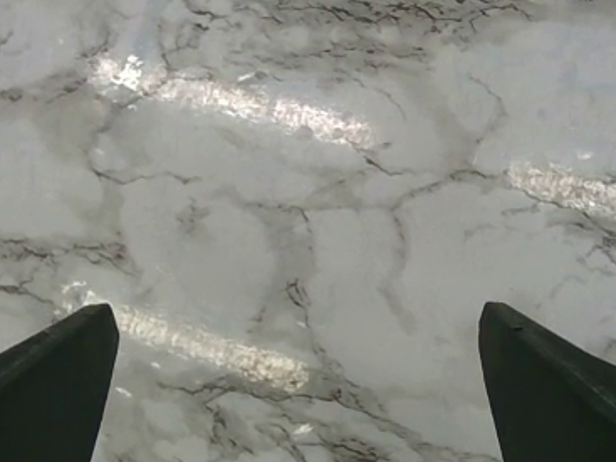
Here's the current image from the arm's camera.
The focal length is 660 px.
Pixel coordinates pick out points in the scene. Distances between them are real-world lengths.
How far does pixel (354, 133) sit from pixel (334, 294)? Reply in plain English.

Close to 7 cm.

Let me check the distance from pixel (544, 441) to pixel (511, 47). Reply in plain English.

roughly 22 cm

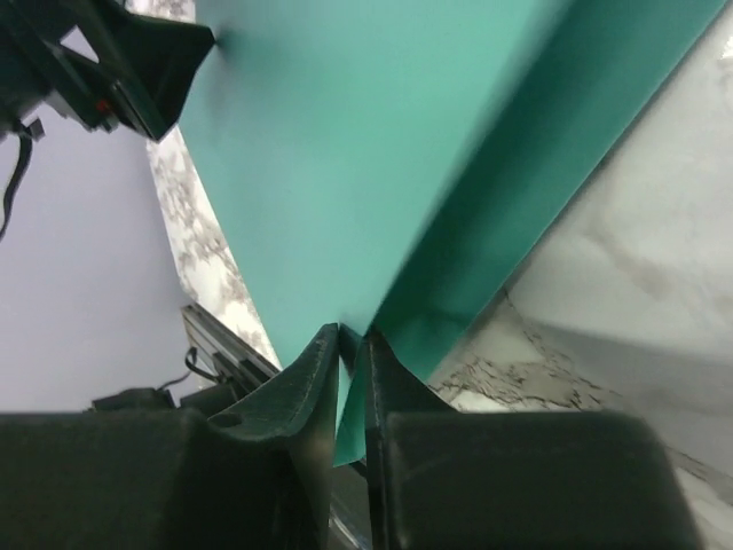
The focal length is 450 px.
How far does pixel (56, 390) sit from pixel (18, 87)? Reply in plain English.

Close to 58 cm.

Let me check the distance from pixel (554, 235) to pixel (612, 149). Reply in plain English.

roughly 3 cm

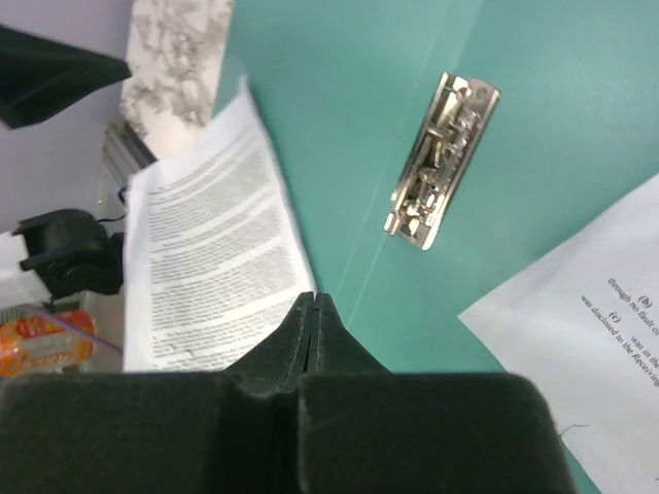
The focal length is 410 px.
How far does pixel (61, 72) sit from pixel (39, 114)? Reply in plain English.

Close to 4 cm.

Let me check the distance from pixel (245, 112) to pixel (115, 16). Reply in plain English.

roughly 36 cm

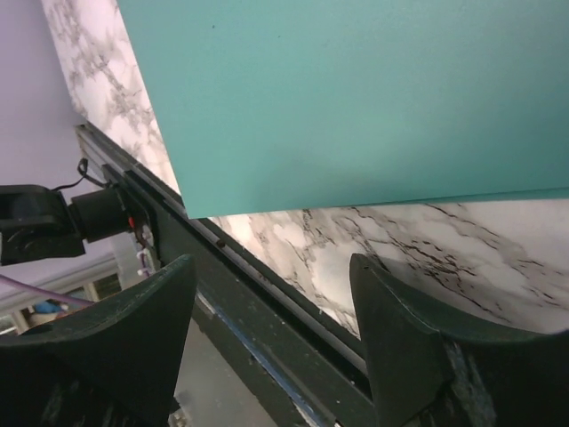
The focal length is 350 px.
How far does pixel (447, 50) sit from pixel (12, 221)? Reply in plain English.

Close to 43 cm.

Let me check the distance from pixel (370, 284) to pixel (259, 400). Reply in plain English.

roughly 25 cm

